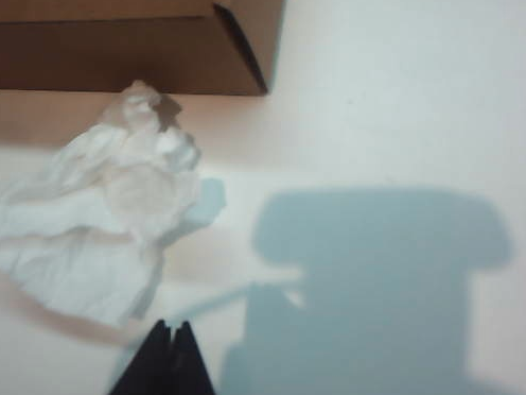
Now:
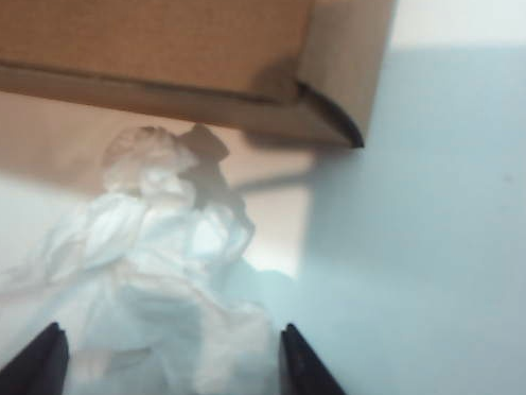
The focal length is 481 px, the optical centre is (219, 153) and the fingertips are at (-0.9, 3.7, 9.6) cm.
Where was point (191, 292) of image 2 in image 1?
[152, 170]
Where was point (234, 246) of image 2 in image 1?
[186, 157]
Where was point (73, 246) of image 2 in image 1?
[78, 160]
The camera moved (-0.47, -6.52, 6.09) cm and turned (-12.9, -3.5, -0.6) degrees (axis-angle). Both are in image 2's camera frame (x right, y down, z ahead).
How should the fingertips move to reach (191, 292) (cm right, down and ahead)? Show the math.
Match in image 1: (152, 170)
Lens distortion: small
Corrected for the turn = (152, 170) rotated by (12.9, 3.5, 0.6) degrees = (181, 60)
Disparity in y = 60 - 292 = -232 px
Pixels from centre = 60 - 153 = -93 px
Depth = (focal length * move down - pixels from centre * move ahead) / disparity = (481 * (-6.52) - (-93) * 6.09) / (-232) = (-3136.12 - (-566.37)) / (-232) = -2569.75 / (-232) = 11.1 cm
Right of the camera = (x - centre x) * depth / focal length = (191 - 219) * 11.1 / 481 = -0.6 cm
Down from the camera = (y - centre y) * depth / focal length = (292 - 153) * 11.1 / 481 = 3.2 cm
From the fingertips = (right, down, depth) - fingertips = (-0.6, 3.2, 11.1) - (-0.9, 3.7, 9.6) = (0.3, -0.5, 1.5) cm
Between the fingers? no
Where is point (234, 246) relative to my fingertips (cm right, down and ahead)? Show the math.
Match in image 1: (186, 157)
Lens distortion: small
Corrected for the turn = (186, 157) rotated by (12.9, 3.5, 0.6) degrees = (216, 47)
Disparity in y = 47 - 246 = -199 px
Pixels from centre = 47 - 153 = -106 px
Depth = (focal length * move down - pixels from centre * move ahead) / disparity = (481 * (-6.52) - (-106) * 6.09) / (-199) = (-3136.12 - (-645.54)) / (-199) = -2490.58 / (-199) = 12.5 cm
Right of the camera = (x - centre x) * depth / focal length = (234 - 219) * 12.5 / 481 = 0.4 cm
Down from the camera = (y - centre y) * depth / focal length = (246 - 153) * 12.5 / 481 = 2.4 cm
From the fingertips = (right, down, depth) - fingertips = (0.4, 2.4, 12.5) - (-0.9, 3.7, 9.6) = (1.3, -1.3, 2.9) cm
Between the fingers? no
